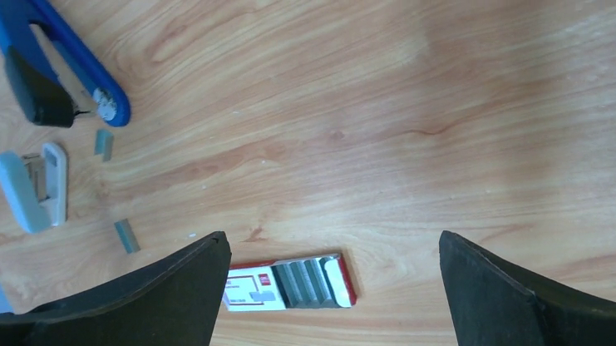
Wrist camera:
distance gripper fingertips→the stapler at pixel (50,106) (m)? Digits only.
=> 0.245
